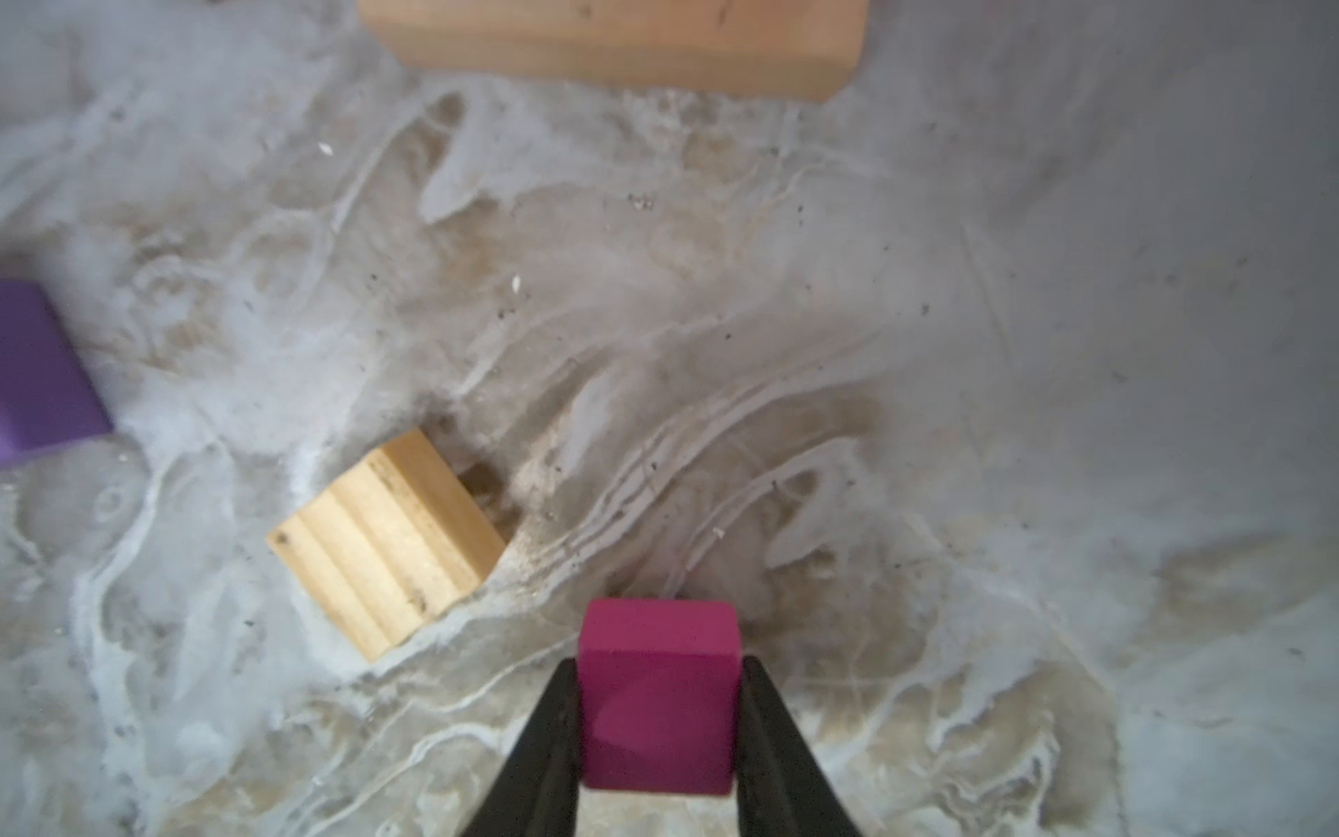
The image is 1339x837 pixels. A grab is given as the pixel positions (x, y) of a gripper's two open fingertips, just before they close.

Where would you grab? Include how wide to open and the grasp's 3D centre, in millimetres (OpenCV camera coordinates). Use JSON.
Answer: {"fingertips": [[336, 437], [471, 619]], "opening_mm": 44, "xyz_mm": [-52, 22, 96]}

